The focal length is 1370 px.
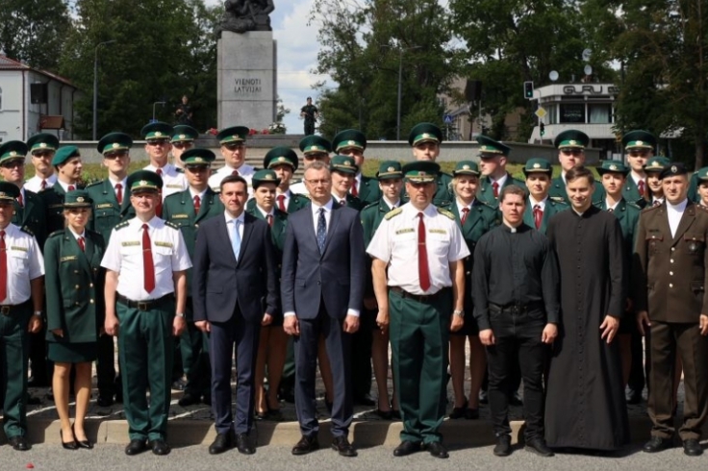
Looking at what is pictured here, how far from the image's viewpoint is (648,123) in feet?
209

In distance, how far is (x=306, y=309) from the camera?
9.32 metres

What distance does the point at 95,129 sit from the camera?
77097mm

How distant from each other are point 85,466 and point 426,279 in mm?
2529

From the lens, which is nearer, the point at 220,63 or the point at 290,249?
the point at 290,249

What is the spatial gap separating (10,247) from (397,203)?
2.76 m

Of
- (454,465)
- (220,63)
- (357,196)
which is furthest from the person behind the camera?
(220,63)

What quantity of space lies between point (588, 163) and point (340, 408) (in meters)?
3.16

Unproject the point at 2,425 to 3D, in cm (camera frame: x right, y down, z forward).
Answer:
(-246, 133, 954)

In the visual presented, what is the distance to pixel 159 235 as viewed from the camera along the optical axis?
9.25m

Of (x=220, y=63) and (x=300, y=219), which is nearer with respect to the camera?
(x=300, y=219)

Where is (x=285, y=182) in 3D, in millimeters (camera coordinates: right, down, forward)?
(-544, -422, 10776)

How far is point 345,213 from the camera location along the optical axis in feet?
30.5

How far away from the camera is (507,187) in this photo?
9377 millimetres

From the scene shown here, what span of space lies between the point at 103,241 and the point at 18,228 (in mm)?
640

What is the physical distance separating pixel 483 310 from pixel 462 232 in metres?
0.95

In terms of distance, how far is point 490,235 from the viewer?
9.37 m

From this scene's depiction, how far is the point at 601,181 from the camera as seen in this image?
1133cm

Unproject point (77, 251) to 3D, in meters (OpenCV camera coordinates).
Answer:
(-1.90, 0.11, 9.34)

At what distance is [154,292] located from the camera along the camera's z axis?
30.1 feet

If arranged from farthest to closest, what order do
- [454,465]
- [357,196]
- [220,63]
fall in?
[220,63] → [357,196] → [454,465]

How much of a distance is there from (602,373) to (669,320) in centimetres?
66

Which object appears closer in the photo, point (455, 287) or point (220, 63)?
point (455, 287)
